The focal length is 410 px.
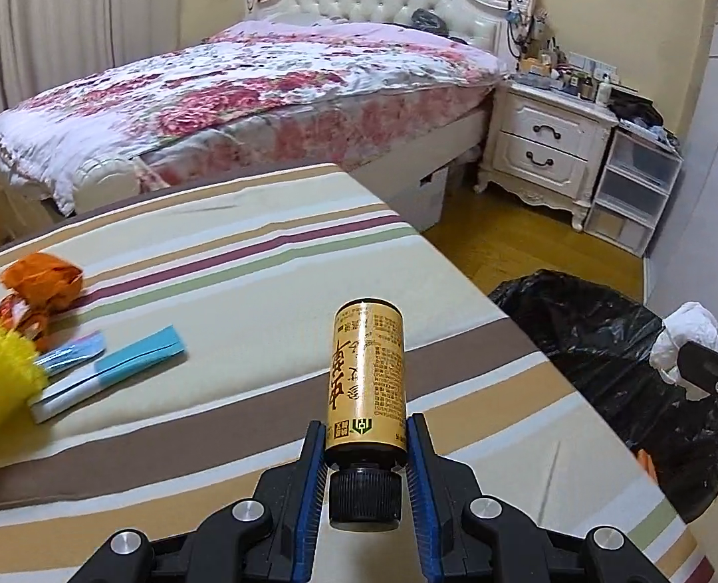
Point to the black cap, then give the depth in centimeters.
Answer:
[363, 495], 9.5 centimeters

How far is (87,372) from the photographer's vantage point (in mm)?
173

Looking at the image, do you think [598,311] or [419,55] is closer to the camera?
[598,311]

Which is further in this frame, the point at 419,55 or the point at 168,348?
the point at 419,55

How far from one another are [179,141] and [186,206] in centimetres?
29.0

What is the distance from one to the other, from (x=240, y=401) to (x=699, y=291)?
106.6cm

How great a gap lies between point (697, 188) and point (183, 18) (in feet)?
11.03

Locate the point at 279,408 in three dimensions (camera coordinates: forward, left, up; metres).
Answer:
(0.177, 0.036, -0.052)

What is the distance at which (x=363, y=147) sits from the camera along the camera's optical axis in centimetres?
95.2

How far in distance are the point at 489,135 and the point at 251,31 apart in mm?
1466

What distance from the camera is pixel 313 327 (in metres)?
0.22

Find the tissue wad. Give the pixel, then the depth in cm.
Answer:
(685,331), 15.0 cm

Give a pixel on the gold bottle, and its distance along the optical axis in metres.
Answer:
(367, 380), 0.110 metres

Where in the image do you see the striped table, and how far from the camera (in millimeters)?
(200, 283), 244 millimeters

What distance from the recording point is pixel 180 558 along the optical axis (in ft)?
0.20

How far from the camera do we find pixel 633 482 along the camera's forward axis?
0.14 meters

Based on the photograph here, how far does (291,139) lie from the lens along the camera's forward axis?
729 mm

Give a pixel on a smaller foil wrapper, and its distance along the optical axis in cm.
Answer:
[74, 347], 19.4 cm

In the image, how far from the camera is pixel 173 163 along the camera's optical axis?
21.00 inches

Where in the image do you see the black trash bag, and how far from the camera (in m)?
(592, 344), 0.372 m

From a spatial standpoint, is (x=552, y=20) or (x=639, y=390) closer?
(x=639, y=390)

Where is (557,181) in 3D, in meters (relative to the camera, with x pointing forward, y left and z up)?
(1.580, -0.852, 0.494)

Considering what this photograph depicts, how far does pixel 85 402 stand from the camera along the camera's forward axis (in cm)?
16.9
